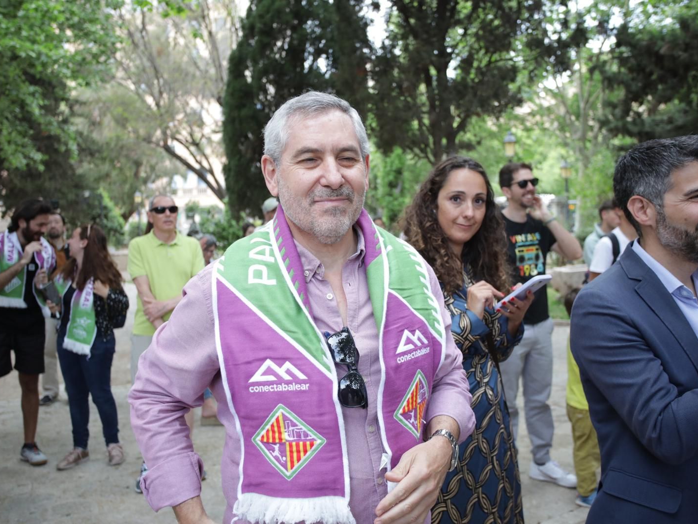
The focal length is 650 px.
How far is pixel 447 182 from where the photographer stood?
335 centimetres

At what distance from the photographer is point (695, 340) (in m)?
2.15

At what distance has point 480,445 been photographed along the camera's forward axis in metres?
2.79

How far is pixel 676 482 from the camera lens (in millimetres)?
2120

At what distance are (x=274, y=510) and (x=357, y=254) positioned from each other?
829mm

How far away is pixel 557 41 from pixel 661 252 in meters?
11.7

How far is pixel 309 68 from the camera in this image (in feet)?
53.1

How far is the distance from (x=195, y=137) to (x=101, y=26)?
1226cm

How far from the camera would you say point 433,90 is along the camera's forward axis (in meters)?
12.7

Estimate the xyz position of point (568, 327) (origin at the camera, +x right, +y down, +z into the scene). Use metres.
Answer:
(3.95, 1.18, 11.71)

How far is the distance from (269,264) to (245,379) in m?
0.35

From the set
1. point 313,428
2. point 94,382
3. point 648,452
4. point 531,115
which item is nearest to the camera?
point 313,428

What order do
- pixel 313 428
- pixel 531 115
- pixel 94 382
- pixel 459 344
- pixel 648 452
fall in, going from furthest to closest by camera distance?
pixel 531 115 → pixel 94 382 → pixel 459 344 → pixel 648 452 → pixel 313 428

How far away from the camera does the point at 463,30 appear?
13063 millimetres

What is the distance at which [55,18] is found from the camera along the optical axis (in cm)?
934

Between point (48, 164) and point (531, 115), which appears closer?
point (48, 164)

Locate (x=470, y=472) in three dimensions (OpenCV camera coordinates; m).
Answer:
(0.51, 0.88, 2.72)

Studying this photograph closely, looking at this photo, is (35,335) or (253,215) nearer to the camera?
(35,335)

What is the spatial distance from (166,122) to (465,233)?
827 inches

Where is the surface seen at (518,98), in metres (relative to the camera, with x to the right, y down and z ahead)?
(3.42, -3.31, 13.11)

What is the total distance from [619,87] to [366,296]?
45.7ft

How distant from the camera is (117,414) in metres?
6.44

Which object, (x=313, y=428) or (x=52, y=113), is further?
(x=52, y=113)
